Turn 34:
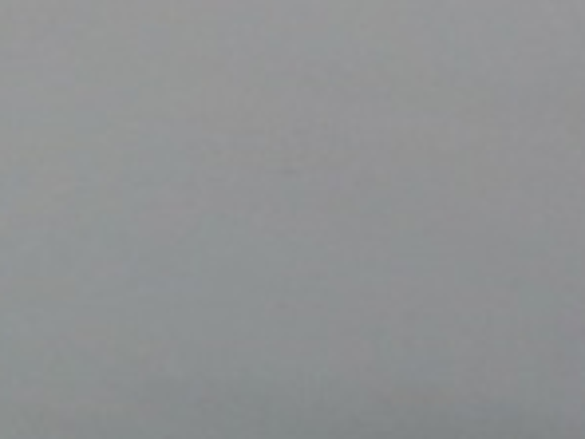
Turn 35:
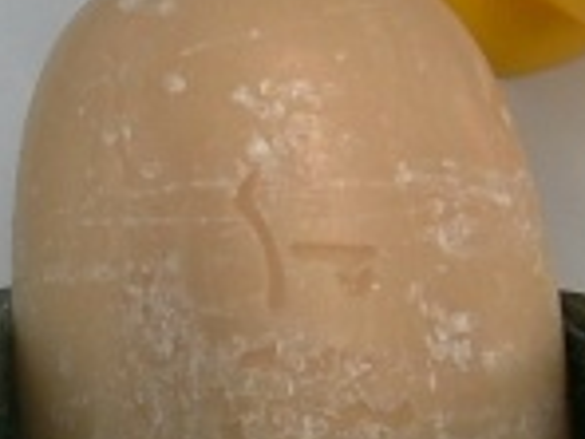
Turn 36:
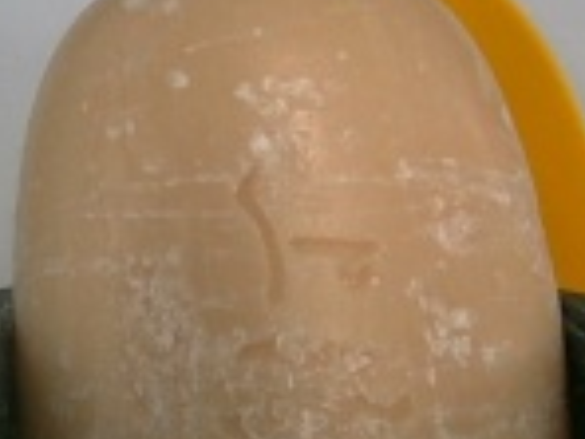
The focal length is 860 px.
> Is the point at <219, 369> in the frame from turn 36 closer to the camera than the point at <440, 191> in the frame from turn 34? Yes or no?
yes
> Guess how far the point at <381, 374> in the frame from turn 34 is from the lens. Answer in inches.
6.8 inches
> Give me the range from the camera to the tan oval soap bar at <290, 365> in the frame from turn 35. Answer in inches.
2.8 inches
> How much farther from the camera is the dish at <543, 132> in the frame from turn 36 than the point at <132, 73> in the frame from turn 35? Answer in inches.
2.5 inches
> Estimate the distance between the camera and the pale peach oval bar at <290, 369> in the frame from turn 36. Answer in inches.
2.8 inches
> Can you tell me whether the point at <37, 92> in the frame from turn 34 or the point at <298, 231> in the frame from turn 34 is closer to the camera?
the point at <298, 231> in the frame from turn 34
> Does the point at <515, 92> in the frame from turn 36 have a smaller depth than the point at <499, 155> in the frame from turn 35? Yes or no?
no
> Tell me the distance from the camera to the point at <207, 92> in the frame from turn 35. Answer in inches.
3.1 inches
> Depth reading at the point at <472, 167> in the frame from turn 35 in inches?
3.3 inches
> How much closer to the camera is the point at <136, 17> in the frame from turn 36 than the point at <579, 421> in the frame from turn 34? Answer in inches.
3.1 inches
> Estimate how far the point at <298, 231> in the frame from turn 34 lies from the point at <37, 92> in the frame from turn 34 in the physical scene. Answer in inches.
4.1 inches
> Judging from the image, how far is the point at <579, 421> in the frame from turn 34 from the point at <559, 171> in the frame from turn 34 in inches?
3.2 inches
